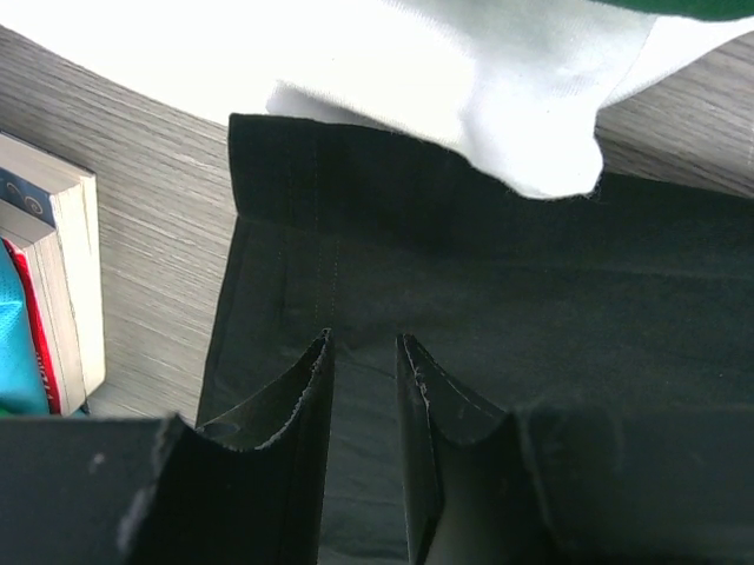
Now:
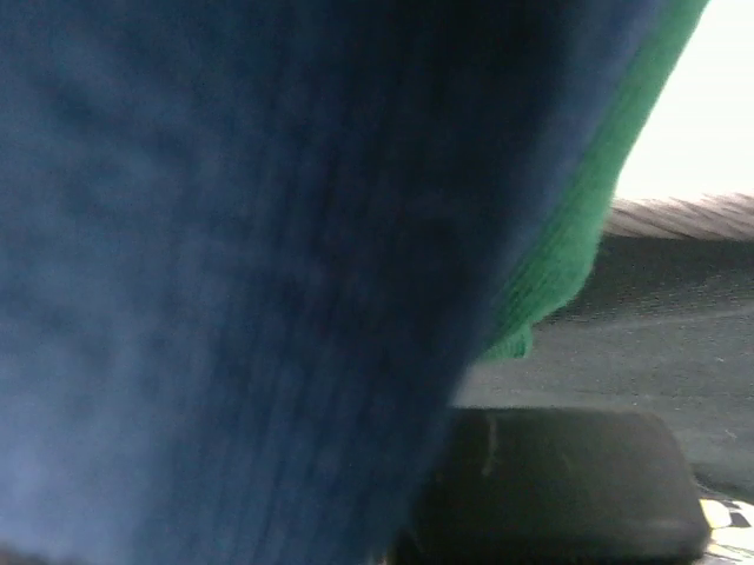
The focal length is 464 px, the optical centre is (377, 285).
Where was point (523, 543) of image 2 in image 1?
on the gripper
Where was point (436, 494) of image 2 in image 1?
on the gripper
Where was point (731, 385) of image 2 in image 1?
out of view
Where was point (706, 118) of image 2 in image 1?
out of view
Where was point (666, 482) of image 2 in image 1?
on the gripper
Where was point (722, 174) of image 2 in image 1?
out of view
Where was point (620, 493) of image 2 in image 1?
on the gripper
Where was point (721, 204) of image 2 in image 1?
out of view
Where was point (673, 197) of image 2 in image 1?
out of view
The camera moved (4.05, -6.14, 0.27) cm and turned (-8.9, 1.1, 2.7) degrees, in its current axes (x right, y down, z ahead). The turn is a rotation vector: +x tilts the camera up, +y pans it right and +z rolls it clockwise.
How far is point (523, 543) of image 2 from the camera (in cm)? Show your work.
Same point in image 1: it moves with the camera, so can't triangulate
Estimated depth ≈ 2.9 cm
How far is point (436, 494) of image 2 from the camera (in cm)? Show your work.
Same point in image 1: it moves with the camera, so can't triangulate
Estimated depth ≈ 3.3 cm
